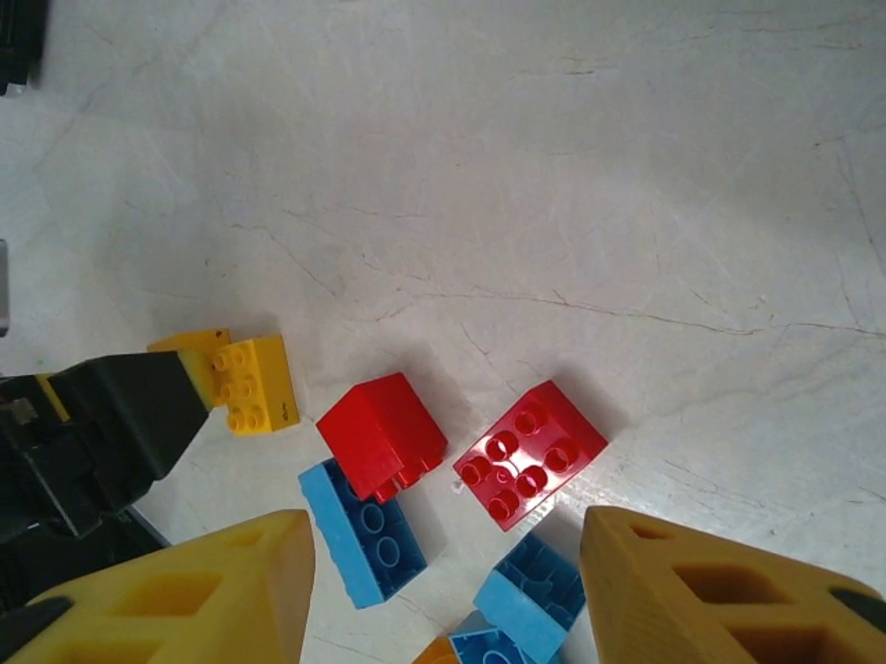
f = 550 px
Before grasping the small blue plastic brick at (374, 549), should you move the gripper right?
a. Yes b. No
b

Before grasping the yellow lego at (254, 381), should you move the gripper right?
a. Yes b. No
b

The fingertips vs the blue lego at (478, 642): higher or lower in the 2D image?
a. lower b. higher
b

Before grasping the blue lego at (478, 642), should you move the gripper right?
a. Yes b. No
a

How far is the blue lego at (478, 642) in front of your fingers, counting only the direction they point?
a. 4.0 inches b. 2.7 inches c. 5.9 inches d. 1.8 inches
b

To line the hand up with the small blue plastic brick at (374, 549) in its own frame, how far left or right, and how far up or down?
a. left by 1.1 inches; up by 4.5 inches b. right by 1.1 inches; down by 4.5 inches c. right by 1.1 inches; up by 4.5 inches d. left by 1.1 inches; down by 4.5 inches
d

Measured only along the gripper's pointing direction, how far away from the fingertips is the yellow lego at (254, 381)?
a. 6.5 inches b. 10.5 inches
a

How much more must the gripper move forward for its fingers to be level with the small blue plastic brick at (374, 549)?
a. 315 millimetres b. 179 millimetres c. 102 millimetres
c

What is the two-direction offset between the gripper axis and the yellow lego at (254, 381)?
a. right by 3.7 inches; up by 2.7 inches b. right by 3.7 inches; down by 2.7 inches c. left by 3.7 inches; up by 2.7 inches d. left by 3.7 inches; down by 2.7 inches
d

